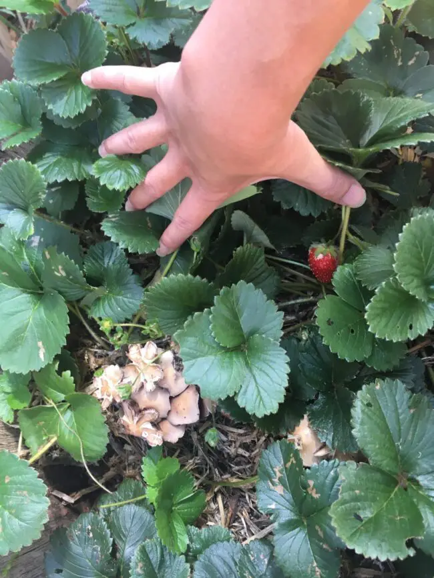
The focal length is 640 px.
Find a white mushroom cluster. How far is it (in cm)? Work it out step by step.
Position in the image: (151, 395)
Edges: (108, 365), (195, 423)
Size in the image = √((195 - 108)² + (423 - 365)²) = 105 px
True size ≈ 6.8 cm
Depth = focal length · true size / size in the image = 640 · 6.8 / 105 = 41.4 cm
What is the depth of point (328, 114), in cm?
39.9
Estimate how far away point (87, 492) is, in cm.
47.6
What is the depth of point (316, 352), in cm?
40.9
